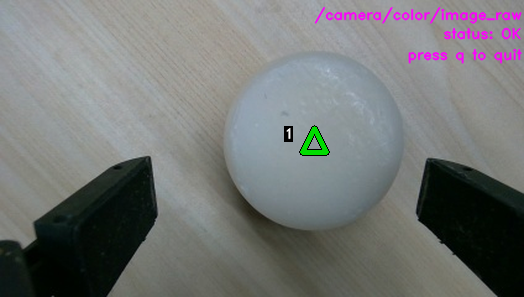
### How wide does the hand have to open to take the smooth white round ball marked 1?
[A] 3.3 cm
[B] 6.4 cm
B

